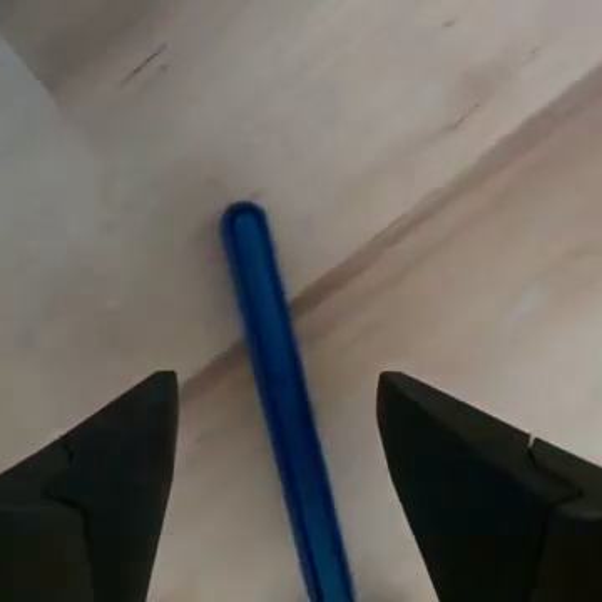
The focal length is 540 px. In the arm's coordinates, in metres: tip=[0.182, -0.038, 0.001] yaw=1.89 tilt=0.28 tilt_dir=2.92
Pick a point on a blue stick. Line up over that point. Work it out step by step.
Blue stick: at (280, 403)
Going straight down, the gripper lands at: (277, 394)
Gap right in the picture ≈ 0.000 m
Gap up in the picture ≈ -0.002 m
Picture right, in the arm's axes = (cos(yaw), sin(yaw)) = (cos(1.89), sin(1.89)) = (-0.314, 0.949)
Picture up, in the arm's axes = (-sin(yaw), cos(yaw)) = (-0.949, -0.314)
Move = gap right × picture right + gap up × picture up = 0.000 × (-0.314, 0.949) + (-0.002) × (-0.949, -0.314) = (0.002, 0.001) m
Goal = tip + move = (0.182, -0.038) + (0.002, 0.001) = (0.184, -0.037) m
Length of the move = √(0.002² + 0.001²) = 0.002 m
Lined up to begin with (within 0.02 m)? 0.002 < 0.02, so yes
